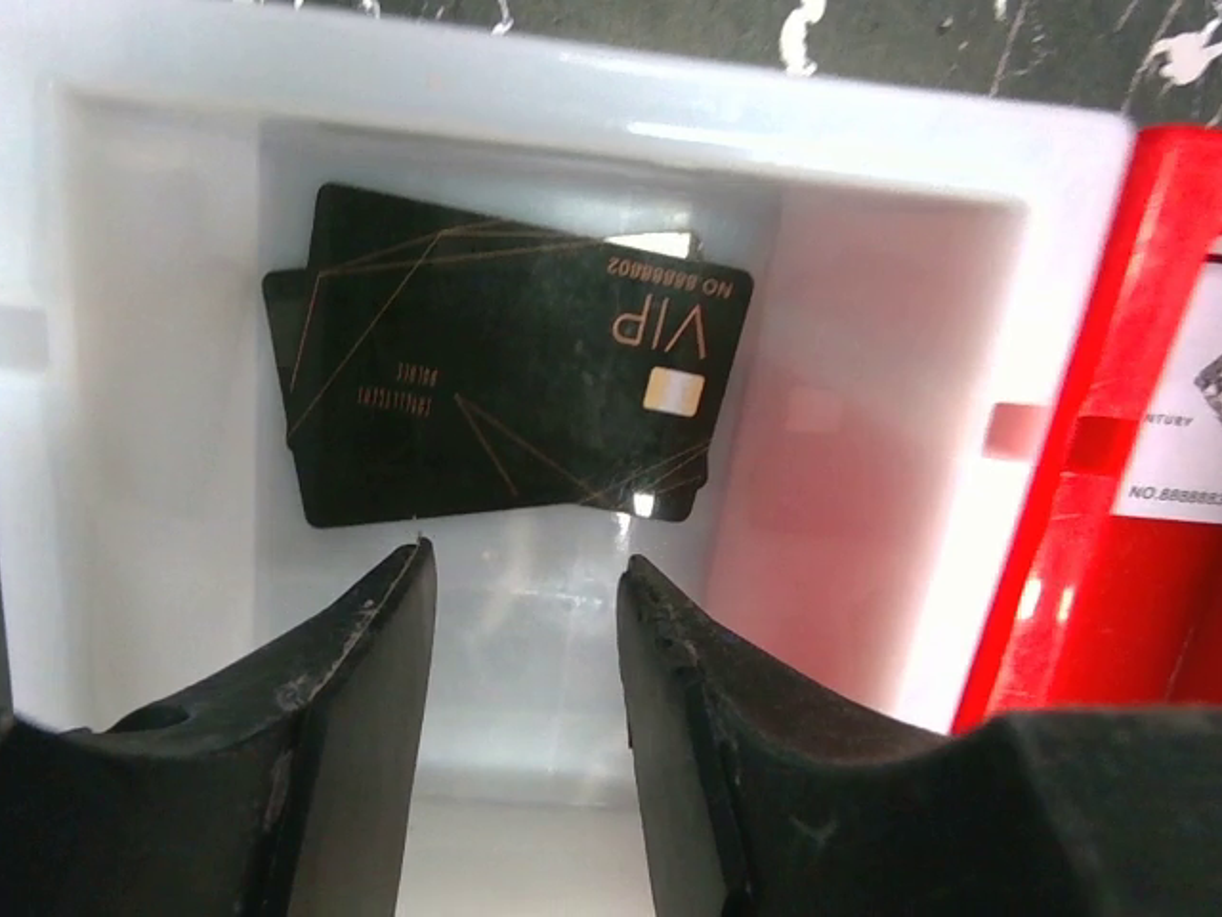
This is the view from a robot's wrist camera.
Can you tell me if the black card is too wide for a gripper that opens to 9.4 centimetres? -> nope
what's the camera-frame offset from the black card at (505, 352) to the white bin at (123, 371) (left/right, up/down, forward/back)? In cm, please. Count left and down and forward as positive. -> (+7.6, +0.4, -0.1)
